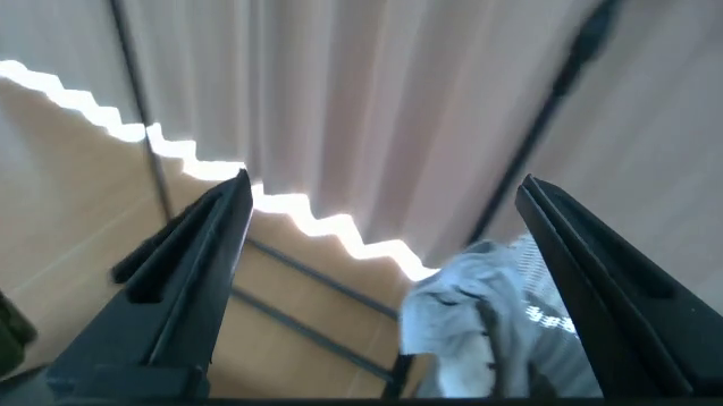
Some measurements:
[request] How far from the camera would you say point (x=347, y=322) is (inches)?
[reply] 32.3 in
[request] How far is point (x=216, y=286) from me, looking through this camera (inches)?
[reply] 5.4 in
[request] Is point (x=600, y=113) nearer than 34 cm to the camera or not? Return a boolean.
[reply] false
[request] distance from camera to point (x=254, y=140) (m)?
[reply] 0.950 m
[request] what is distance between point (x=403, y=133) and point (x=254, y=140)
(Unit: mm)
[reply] 394 mm
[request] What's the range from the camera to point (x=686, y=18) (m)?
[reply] 0.556 m
